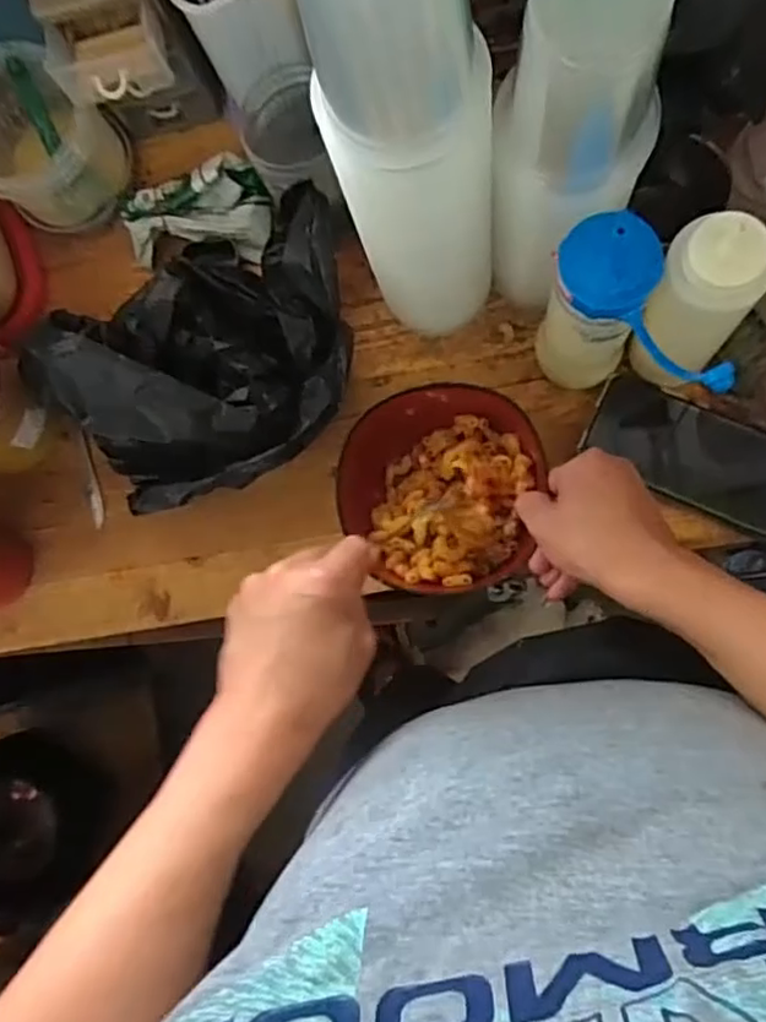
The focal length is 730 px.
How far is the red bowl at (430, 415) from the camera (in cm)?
56.0
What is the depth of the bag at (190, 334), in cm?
55.1
